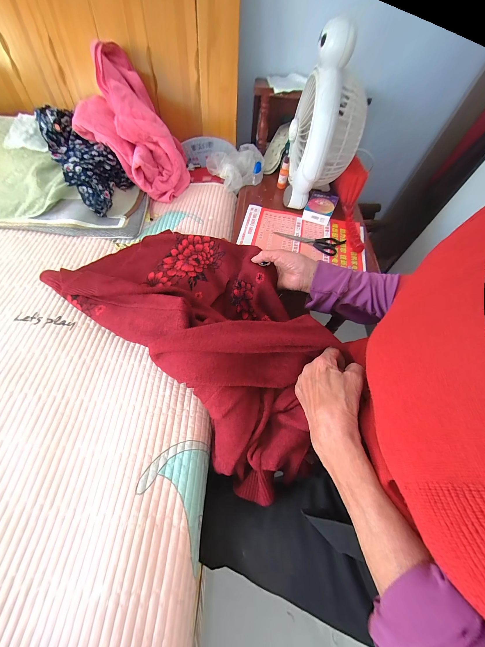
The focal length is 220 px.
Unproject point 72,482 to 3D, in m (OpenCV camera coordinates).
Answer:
(-0.228, 0.214, 0.291)

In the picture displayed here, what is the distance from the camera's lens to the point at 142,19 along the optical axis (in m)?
0.509

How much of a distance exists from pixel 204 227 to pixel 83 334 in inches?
13.65

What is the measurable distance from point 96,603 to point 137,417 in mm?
186

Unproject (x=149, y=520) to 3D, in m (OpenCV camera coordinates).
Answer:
(-0.117, 0.246, 0.272)

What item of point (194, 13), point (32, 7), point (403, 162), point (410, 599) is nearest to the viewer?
point (410, 599)

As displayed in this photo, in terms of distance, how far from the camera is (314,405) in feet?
0.818

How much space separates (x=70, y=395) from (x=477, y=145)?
1129 millimetres

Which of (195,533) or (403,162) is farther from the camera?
(403,162)

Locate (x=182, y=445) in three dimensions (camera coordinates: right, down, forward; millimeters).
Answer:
(-88, 178, 319)

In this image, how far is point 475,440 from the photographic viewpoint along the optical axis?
0.141 meters

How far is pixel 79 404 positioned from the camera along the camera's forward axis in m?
0.340

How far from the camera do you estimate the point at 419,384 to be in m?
0.182

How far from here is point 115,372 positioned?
366 millimetres

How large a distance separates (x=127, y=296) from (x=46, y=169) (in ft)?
1.416

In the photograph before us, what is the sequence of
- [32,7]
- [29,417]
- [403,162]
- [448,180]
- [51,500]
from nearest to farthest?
[51,500] < [29,417] < [32,7] < [448,180] < [403,162]

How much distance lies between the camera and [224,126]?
80.6 centimetres

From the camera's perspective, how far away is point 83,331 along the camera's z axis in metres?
0.397

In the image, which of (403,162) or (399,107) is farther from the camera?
(403,162)

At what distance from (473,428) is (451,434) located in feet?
0.044

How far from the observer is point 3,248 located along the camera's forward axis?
1.562 ft

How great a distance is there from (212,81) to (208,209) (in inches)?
12.94

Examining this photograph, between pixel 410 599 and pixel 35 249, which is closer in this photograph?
pixel 410 599
